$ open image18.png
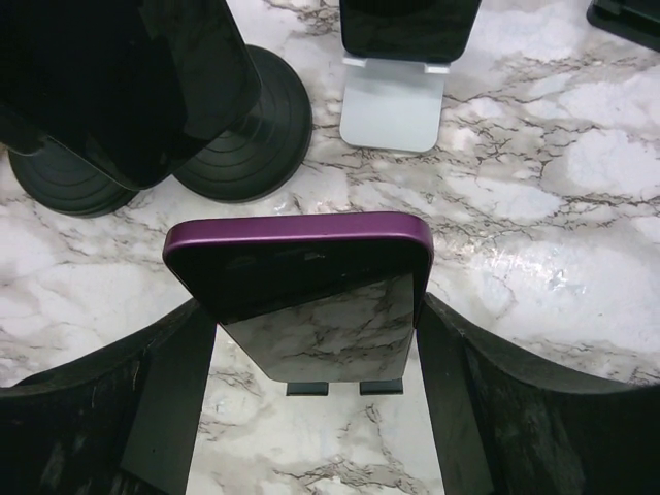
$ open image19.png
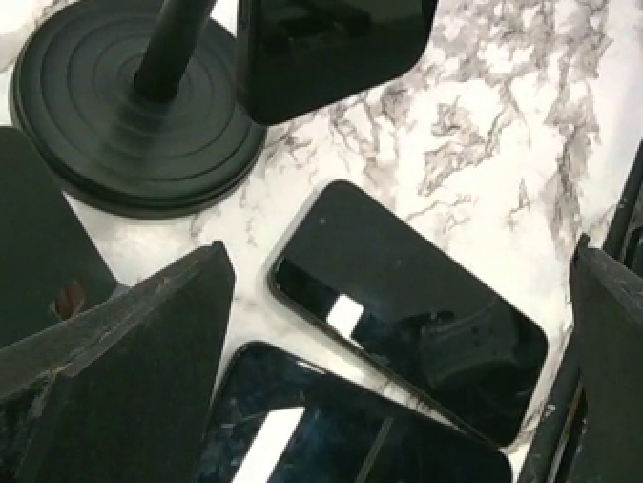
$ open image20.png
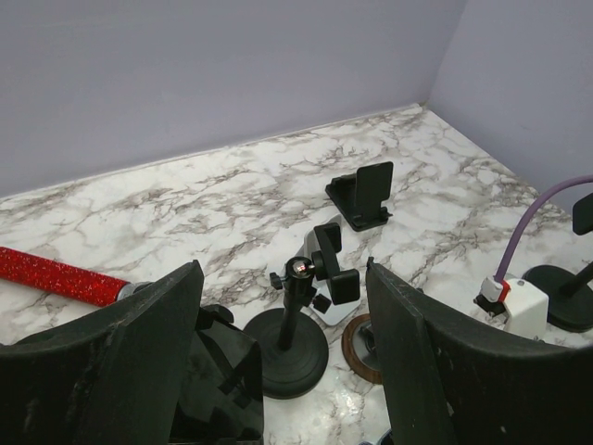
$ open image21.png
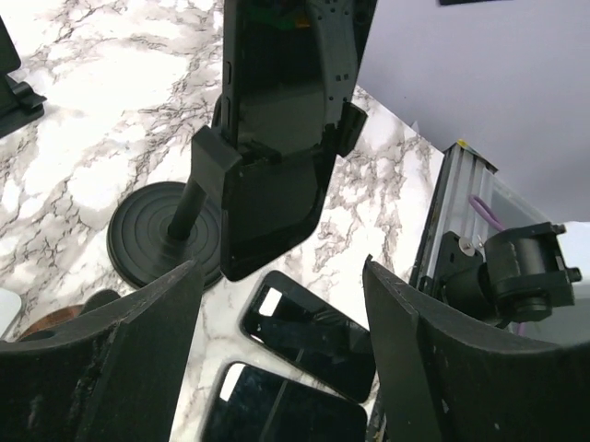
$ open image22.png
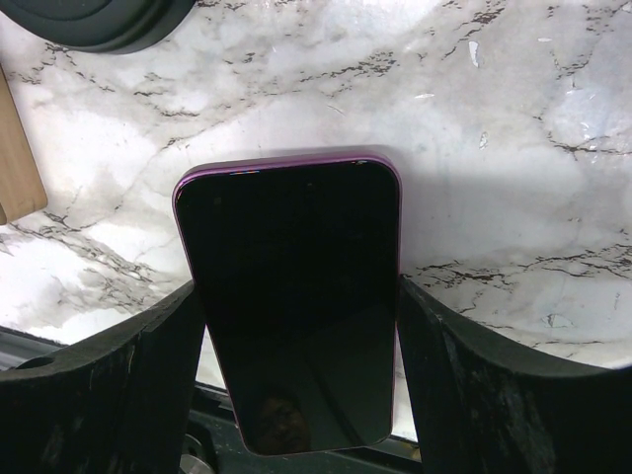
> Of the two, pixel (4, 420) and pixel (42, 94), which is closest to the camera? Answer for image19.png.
pixel (4, 420)
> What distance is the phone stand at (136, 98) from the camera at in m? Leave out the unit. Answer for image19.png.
0.347
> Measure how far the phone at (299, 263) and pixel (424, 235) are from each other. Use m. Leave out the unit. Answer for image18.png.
0.034
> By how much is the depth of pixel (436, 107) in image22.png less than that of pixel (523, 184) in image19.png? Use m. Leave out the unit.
0.319
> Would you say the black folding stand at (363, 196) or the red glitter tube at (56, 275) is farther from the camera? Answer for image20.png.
black folding stand
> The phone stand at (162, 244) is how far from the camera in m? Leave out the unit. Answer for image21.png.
0.315
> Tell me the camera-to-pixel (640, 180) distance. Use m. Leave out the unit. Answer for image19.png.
0.478
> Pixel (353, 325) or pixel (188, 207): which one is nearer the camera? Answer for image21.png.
pixel (188, 207)
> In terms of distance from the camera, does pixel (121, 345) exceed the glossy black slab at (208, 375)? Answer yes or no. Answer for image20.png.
no
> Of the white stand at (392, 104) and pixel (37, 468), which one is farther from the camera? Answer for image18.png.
white stand at (392, 104)
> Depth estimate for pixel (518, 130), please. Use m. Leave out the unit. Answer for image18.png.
0.272
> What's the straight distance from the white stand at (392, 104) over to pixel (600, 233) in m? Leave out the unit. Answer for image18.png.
0.162
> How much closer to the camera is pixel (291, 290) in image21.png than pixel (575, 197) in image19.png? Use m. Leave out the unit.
0.091
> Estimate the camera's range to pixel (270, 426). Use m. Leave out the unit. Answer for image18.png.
0.282
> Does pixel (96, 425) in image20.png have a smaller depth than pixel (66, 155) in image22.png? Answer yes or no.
yes
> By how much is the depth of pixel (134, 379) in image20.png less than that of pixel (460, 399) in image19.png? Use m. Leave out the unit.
0.273
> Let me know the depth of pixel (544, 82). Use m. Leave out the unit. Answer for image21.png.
0.513
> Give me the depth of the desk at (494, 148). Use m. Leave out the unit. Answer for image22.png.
0.117
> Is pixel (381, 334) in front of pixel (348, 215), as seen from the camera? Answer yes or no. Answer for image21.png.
yes
